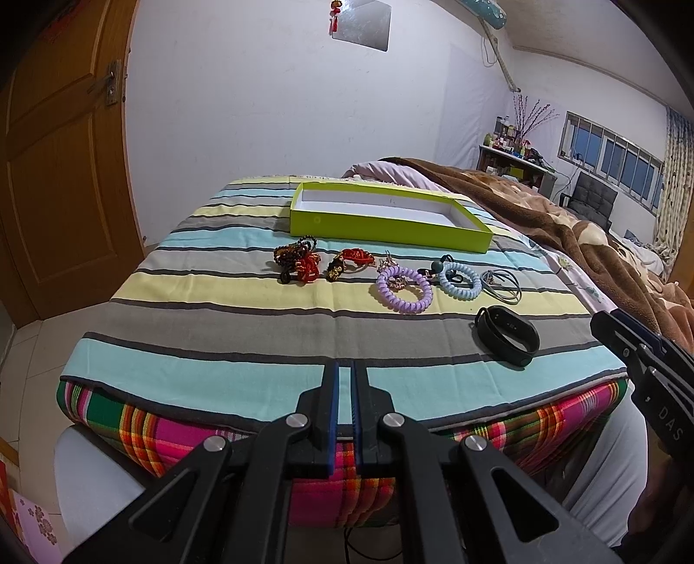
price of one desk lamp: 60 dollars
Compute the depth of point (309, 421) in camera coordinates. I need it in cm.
8.1 cm, roughly.
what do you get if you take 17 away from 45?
taking 17 away from 45 leaves 28.
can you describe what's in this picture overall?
it's a bedroom with a table covered by a striped cloth, holding a shallow box and a row of small bands and bracelet-like items. a gripper reaches in from the bottom, and behind the table there's a brown blanket, a wooden door and a window.
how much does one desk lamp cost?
60 dollars
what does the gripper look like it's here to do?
it looks like it's about to pick up the small items on the table, maybe to put them in a container.
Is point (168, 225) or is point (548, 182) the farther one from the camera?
Farther: point (548, 182)
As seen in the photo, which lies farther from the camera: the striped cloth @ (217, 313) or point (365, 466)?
My answer is the striped cloth @ (217, 313).
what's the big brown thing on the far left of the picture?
a wooden door
